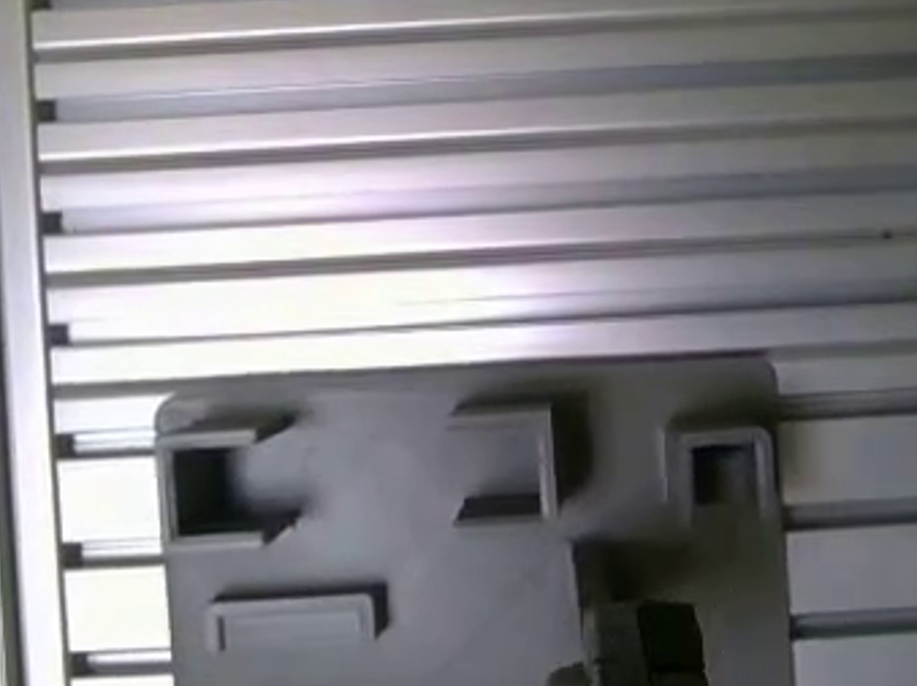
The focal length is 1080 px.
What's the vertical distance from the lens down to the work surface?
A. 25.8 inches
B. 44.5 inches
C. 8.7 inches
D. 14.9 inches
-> D. 14.9 inches
